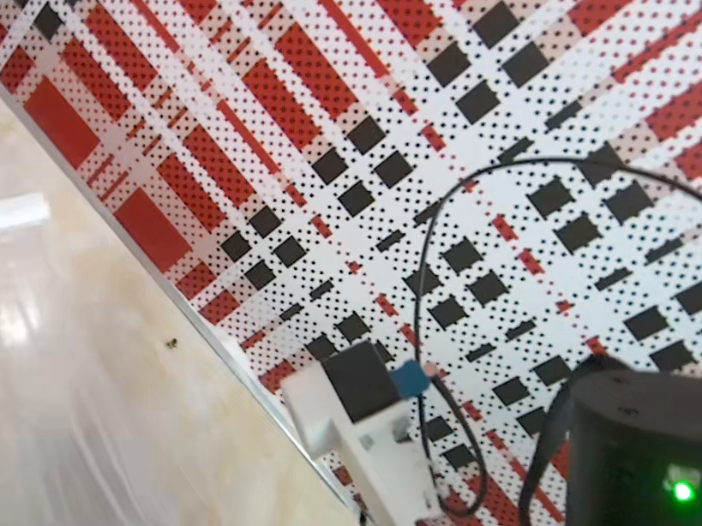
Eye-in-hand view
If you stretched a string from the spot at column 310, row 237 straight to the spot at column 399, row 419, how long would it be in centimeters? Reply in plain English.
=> Going straight from the spot at column 310, row 237 to the spot at column 399, row 419 covers 23.3 centimeters.
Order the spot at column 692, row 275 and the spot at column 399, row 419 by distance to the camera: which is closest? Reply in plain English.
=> Looking at the spot at column 692, row 275 and the spot at column 399, row 419, what sits nearer the lens is the spot at column 399, row 419.
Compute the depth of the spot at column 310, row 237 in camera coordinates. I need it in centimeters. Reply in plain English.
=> The camera sees the spot at column 310, row 237 at a depth of 45.8 centimeters.
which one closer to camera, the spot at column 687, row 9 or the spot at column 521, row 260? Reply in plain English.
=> Between the spot at column 687, row 9 and the spot at column 521, row 260, the one that comes first in depth is the spot at column 687, row 9.
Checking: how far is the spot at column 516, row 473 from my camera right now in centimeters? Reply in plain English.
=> The spot at column 516, row 473 lies at roughly 51.7 centimeters from the camera.
